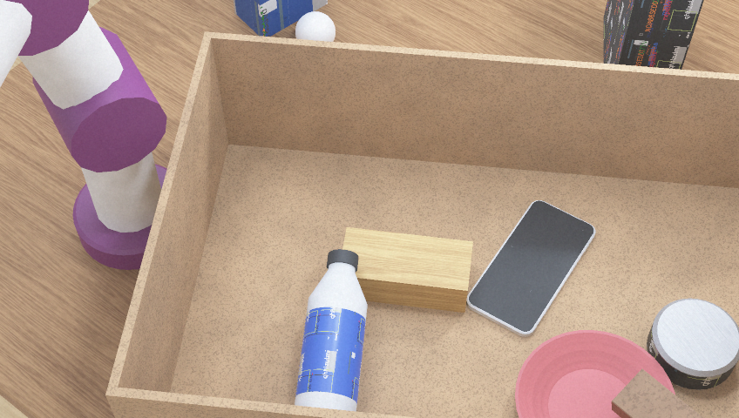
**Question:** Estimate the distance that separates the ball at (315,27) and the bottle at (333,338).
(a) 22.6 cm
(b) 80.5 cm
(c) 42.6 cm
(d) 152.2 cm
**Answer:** c

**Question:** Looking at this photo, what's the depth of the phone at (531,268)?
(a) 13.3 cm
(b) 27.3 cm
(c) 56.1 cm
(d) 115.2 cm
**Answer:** d

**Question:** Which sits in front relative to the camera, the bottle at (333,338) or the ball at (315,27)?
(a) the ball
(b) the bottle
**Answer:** b

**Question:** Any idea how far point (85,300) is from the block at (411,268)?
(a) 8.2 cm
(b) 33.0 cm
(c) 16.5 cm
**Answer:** b

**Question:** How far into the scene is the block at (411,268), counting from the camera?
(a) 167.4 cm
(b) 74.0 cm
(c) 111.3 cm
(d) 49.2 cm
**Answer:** c

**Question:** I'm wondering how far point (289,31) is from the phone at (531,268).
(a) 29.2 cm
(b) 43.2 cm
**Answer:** b

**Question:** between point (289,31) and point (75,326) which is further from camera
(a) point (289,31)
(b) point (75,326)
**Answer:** a

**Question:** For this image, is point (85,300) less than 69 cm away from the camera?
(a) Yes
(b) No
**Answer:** b

